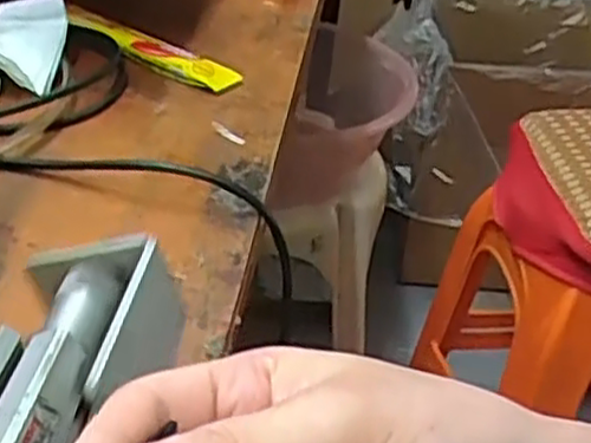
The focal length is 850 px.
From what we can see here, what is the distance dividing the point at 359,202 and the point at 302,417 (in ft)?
3.050

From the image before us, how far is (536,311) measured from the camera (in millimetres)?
964

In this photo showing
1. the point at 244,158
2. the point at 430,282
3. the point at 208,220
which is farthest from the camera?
the point at 430,282

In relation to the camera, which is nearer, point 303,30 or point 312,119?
point 303,30

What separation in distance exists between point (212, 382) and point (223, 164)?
32.5 cm

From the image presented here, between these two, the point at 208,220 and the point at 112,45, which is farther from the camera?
the point at 112,45

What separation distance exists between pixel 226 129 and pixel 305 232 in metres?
0.494

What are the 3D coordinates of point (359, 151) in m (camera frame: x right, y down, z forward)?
(0.077, -0.083, 1.022)

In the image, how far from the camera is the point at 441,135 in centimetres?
138.1

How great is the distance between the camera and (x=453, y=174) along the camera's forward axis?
1.448 m

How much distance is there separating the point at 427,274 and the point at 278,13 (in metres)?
0.946

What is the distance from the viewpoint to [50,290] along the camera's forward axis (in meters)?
0.320

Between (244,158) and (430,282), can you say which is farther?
(430,282)

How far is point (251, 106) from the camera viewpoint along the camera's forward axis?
579 millimetres

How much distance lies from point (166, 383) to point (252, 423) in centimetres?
3.5

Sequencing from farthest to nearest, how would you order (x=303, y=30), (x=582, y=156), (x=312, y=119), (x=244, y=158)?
(x=312, y=119) > (x=582, y=156) > (x=303, y=30) > (x=244, y=158)

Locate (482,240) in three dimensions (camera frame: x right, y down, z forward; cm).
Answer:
(23.2, 2.4, 106.7)

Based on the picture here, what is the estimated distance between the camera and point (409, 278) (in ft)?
5.287

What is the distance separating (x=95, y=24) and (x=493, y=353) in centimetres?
93.1

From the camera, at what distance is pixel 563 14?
5.421 feet

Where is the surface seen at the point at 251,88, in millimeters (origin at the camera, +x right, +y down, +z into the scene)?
(-31, -94, 602)

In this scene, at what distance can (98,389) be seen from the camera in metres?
0.245

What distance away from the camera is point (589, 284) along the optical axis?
91.6 centimetres
